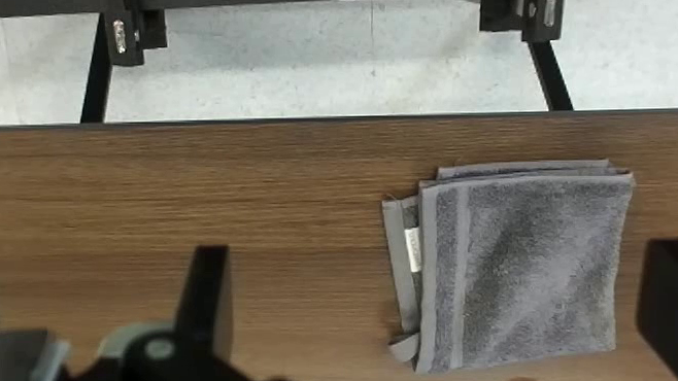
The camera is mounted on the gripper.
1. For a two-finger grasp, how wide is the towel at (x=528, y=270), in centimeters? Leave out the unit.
17.5
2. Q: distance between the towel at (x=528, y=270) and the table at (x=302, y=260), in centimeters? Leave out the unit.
18.2
